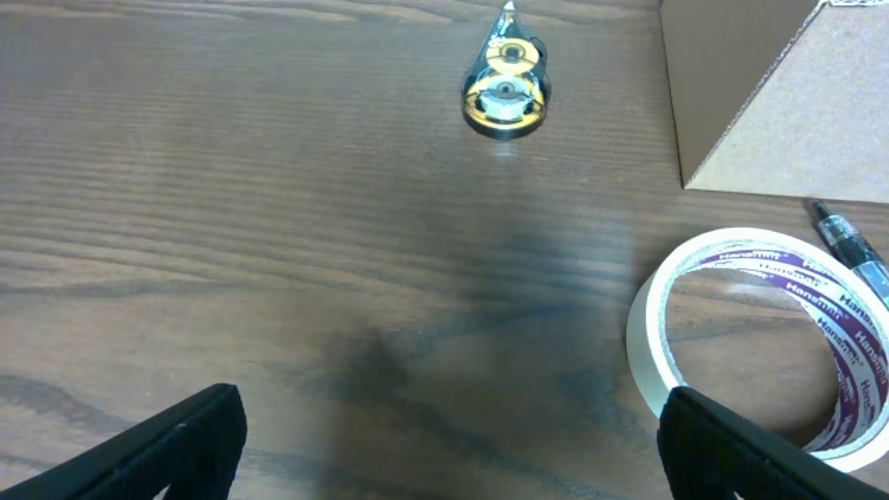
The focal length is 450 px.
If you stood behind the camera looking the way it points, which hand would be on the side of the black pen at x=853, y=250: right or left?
right
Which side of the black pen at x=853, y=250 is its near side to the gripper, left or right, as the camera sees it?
left
